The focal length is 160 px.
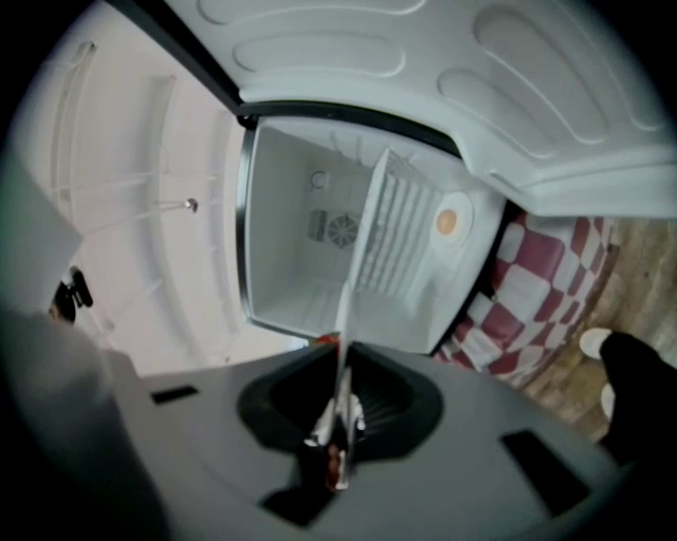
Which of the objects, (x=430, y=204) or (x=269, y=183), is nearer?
(x=269, y=183)

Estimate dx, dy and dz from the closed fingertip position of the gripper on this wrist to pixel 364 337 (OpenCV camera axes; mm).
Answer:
(56, 104, 228)

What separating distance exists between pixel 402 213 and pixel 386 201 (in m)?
0.06

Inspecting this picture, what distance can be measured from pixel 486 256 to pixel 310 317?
1.236 feet

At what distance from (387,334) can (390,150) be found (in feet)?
1.22

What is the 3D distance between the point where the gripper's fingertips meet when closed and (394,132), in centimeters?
24.4

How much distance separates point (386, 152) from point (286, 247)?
31.8 cm

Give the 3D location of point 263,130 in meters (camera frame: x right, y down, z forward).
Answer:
(-0.119, -0.208, 0.184)

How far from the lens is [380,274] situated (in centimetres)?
48.0

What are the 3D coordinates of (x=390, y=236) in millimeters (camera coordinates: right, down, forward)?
(137, -87, 435)

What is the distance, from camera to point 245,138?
0.18 metres

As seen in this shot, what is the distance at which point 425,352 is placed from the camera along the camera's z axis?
323 millimetres

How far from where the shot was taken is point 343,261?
0.47m

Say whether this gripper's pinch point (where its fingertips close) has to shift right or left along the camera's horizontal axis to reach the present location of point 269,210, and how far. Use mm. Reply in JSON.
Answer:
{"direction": "left", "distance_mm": 133}

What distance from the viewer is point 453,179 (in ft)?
0.81

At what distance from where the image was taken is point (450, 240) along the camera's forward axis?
0.32 meters

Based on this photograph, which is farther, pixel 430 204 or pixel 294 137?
pixel 430 204

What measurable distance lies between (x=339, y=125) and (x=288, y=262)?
14.24 inches

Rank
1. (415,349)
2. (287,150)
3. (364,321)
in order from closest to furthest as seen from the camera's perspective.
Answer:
1. (287,150)
2. (415,349)
3. (364,321)

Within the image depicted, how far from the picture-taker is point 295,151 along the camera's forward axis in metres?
0.28

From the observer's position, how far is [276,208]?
30.4cm

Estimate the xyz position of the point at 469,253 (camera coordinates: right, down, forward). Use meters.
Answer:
(0.252, -0.028, 0.268)

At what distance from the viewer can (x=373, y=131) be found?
17.2 centimetres

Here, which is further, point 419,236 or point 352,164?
point 419,236

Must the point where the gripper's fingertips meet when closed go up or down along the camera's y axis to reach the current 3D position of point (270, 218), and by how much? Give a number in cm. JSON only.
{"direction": "up", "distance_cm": 14.9}

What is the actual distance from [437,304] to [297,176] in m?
0.45

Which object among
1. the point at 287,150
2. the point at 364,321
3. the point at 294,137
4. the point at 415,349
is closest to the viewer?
the point at 294,137
